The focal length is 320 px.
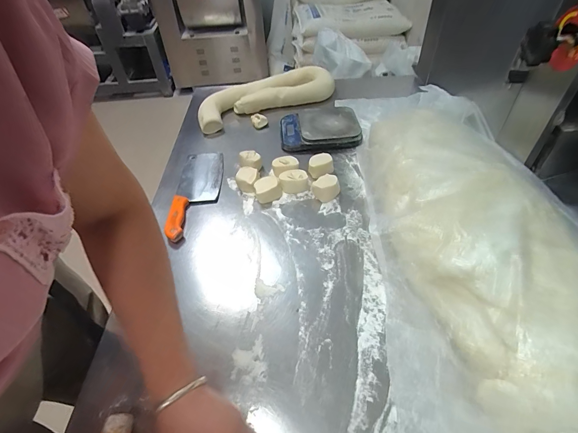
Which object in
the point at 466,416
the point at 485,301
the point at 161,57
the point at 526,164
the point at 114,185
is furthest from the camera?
the point at 161,57

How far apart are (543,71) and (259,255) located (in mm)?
605

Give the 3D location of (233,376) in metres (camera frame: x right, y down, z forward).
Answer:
(-0.075, 0.216, 0.430)

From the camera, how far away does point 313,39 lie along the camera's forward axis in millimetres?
2004

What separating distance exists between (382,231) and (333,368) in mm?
214

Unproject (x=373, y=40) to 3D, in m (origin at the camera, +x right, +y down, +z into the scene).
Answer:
(0.603, -1.251, 2.267)

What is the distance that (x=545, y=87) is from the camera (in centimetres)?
61.1

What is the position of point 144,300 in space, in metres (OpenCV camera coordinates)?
(-0.151, 0.088, 0.334)

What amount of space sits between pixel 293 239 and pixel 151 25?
253.7 cm

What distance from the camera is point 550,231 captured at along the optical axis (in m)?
0.46

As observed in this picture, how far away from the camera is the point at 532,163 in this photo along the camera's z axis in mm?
639

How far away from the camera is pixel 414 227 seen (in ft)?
1.59

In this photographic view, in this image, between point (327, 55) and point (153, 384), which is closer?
point (153, 384)

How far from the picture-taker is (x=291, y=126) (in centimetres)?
86.4

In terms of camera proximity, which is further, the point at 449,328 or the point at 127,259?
the point at 449,328

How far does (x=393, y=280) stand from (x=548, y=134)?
426 mm

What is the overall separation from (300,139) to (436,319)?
21.08 inches

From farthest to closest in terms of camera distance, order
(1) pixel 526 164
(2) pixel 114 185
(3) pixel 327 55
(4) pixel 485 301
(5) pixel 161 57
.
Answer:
(5) pixel 161 57 > (3) pixel 327 55 > (1) pixel 526 164 > (4) pixel 485 301 > (2) pixel 114 185

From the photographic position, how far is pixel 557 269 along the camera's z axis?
41.6 cm

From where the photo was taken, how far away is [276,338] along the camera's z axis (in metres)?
0.47

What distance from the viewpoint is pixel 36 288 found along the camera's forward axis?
233 mm

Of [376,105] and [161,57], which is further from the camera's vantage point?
[161,57]

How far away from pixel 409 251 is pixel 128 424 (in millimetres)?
434
